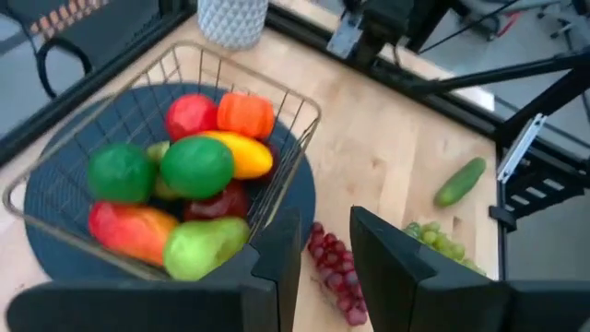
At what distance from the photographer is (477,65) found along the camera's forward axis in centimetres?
253.5

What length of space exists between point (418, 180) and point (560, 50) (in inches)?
151.62

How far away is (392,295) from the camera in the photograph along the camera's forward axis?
7.0 centimetres

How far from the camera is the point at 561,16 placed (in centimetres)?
342.8

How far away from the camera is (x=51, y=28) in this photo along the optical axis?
132.4cm

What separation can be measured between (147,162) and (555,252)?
217.2 cm

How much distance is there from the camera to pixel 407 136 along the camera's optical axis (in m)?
0.610

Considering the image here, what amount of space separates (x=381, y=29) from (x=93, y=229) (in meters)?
0.572

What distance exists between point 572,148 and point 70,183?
10.216 feet

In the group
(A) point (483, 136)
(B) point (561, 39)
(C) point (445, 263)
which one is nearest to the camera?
(C) point (445, 263)

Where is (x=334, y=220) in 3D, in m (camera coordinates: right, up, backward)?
(0.057, -0.081, -0.465)

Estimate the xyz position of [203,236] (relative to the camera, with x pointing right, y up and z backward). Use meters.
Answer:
(-0.093, -0.067, -0.295)

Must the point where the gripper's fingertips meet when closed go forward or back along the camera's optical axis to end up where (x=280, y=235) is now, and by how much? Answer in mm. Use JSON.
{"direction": "back", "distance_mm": 30}

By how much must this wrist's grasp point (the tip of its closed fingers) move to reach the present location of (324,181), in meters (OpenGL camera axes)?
(0.036, -0.002, -0.389)

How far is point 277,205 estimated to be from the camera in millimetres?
315

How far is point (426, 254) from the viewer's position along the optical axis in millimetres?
68

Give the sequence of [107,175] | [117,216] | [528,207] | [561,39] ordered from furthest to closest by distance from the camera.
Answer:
1. [561,39]
2. [528,207]
3. [117,216]
4. [107,175]

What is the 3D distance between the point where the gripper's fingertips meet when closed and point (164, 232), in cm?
28.1

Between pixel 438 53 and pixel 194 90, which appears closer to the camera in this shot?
pixel 194 90

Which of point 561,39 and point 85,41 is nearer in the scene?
point 85,41

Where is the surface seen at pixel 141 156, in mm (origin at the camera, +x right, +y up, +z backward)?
(-163, 13, -311)

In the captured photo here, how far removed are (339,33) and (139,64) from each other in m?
0.430

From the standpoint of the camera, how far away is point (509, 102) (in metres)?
2.356

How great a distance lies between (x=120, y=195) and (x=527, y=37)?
4.068m

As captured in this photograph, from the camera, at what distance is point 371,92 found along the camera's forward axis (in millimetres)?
649

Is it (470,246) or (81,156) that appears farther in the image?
(470,246)

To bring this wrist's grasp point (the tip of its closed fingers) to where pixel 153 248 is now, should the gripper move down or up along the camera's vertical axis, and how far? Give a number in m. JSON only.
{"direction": "down", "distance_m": 0.069}
